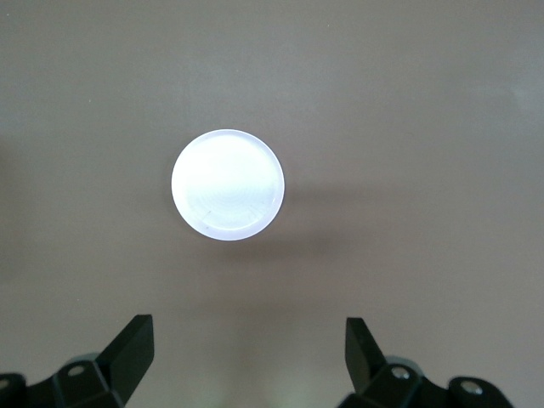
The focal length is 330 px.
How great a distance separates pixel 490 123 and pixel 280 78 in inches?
14.49

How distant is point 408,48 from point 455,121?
145 millimetres

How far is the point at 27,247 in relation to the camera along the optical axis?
562 millimetres

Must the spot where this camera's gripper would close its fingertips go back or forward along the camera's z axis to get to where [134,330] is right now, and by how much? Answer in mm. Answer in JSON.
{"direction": "back", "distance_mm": 32}

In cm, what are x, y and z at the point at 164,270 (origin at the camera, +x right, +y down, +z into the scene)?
(-19.4, 11.6, 58.1)

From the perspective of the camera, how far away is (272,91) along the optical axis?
0.534 m

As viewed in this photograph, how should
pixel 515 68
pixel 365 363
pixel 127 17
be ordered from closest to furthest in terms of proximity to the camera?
pixel 365 363
pixel 127 17
pixel 515 68

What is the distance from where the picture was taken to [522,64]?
54.3 centimetres

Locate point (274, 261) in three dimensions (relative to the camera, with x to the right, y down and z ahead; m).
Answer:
(0.001, 0.100, 0.588)

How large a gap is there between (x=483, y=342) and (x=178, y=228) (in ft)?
2.041

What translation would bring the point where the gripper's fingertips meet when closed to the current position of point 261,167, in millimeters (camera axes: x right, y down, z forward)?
(-10, -123, 384)

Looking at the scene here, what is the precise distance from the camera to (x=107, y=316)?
23.32 inches

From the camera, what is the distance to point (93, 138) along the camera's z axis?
534mm

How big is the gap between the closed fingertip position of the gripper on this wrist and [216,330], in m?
0.485

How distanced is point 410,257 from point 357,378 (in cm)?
51.7

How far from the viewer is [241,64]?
1.718 feet

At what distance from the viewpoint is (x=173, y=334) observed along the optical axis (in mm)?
605

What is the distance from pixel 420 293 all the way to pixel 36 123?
0.727 meters

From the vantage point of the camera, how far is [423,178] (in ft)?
1.879

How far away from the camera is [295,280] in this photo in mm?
596

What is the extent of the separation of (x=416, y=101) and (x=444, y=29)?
12.0 cm

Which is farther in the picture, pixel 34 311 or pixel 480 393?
pixel 34 311

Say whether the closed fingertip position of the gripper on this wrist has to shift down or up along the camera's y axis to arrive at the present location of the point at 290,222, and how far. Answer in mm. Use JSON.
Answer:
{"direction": "up", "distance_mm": 30}

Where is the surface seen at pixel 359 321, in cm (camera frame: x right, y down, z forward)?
(3.6, 5.0, 13.9)

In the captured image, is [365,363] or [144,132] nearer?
[365,363]

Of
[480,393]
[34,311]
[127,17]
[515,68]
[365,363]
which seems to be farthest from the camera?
[34,311]

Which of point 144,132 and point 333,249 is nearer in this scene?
point 144,132
